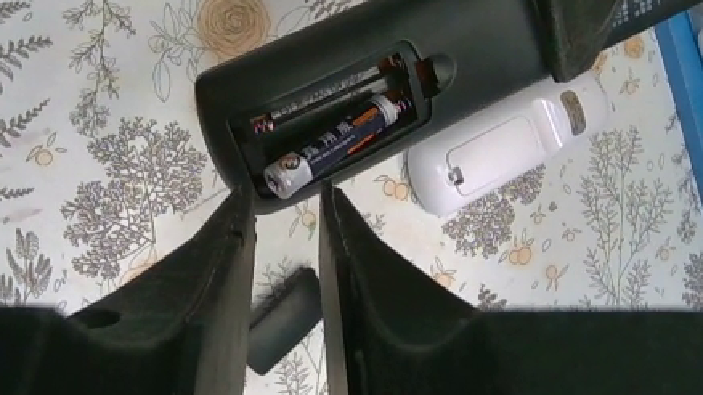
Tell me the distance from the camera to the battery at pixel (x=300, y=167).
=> Its depth is about 17.1 cm.
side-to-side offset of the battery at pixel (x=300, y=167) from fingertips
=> Approximately 0.4 cm to the right.
